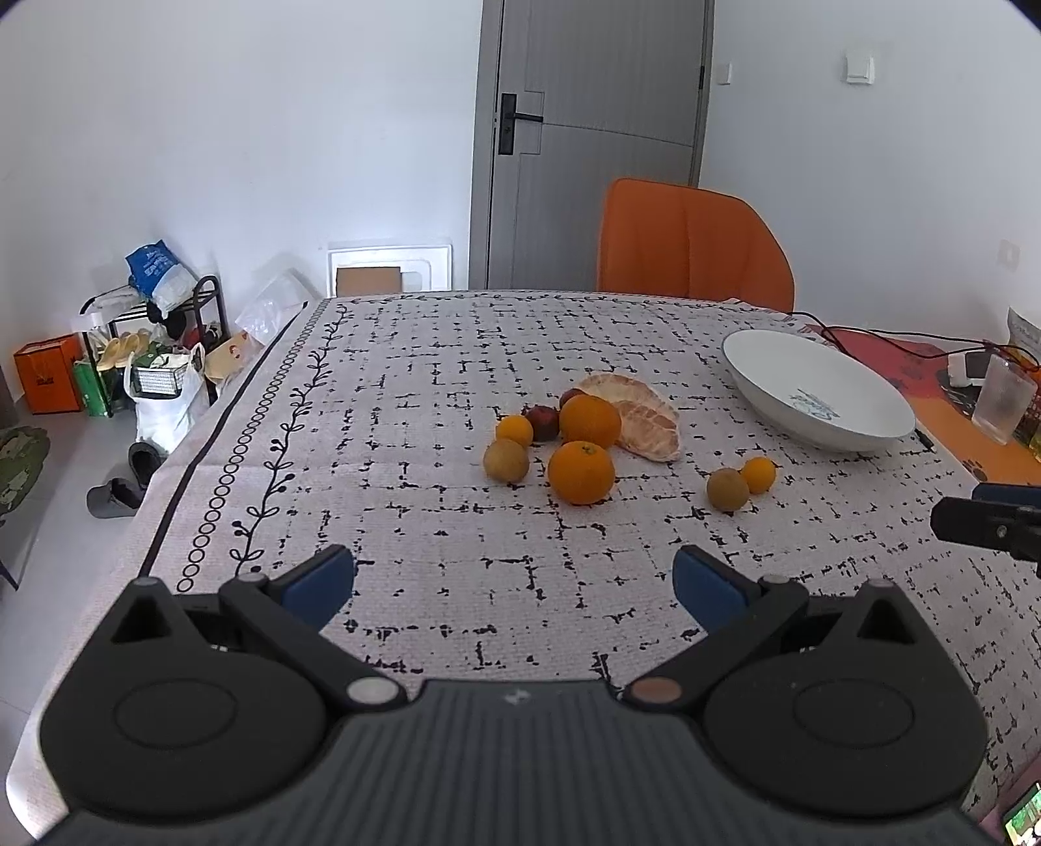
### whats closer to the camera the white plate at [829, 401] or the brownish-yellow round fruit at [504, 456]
the brownish-yellow round fruit

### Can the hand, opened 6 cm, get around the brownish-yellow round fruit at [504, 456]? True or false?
true

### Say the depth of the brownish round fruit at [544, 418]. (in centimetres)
approximately 33.1 cm

